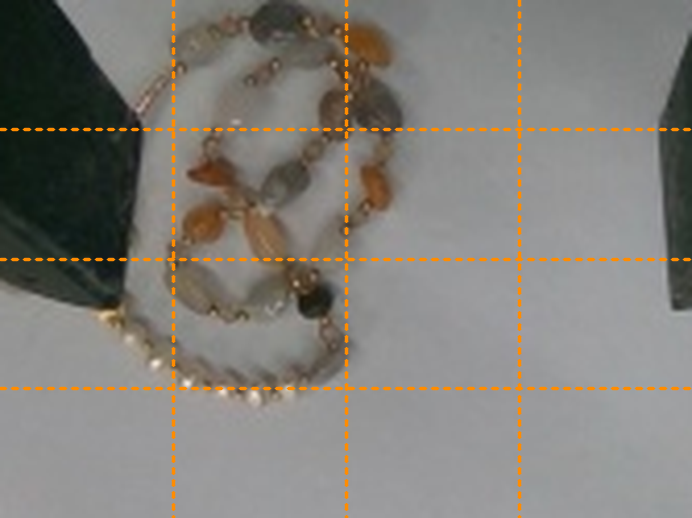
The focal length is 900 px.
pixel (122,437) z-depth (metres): 0.193
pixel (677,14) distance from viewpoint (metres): 0.165
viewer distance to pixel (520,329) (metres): 0.179
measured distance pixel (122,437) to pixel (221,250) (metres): 0.045
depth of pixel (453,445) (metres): 0.185
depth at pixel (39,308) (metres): 0.190
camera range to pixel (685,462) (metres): 0.180
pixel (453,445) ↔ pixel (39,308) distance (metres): 0.088
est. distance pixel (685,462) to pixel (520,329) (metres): 0.046
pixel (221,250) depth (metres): 0.182
